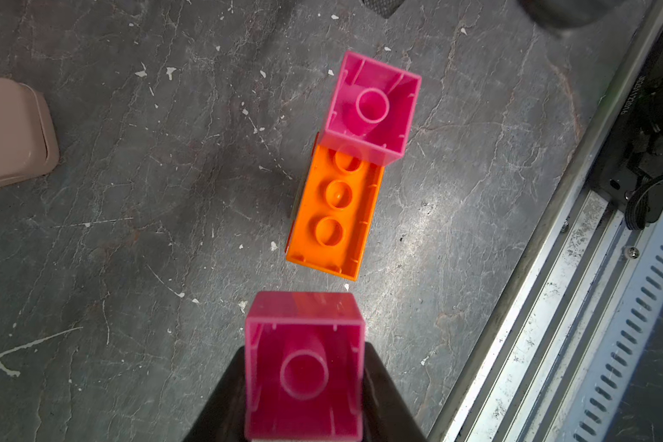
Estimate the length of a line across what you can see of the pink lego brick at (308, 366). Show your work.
Real span ≈ 2.8 cm
Edge pixels: (245, 365), (363, 367)
Apparent span = √((363 − 245)² + (367 − 365)²) = 118 px
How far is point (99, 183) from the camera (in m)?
0.237
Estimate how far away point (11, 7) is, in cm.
24.2
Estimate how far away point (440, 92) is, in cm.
27.0
